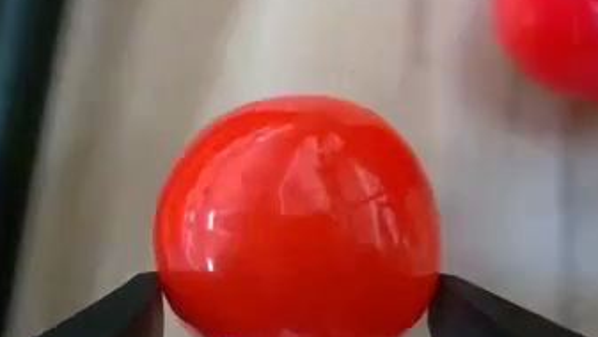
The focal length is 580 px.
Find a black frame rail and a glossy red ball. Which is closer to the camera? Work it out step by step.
Black frame rail: pixel (2, 86), depth ≈ 14.5 cm
Glossy red ball: pixel (293, 229), depth ≈ 9.4 cm
Depths: 9.4 < 14.5
Closer to the camera: glossy red ball
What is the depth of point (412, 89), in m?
0.135
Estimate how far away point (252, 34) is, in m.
0.144
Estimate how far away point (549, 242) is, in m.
0.126
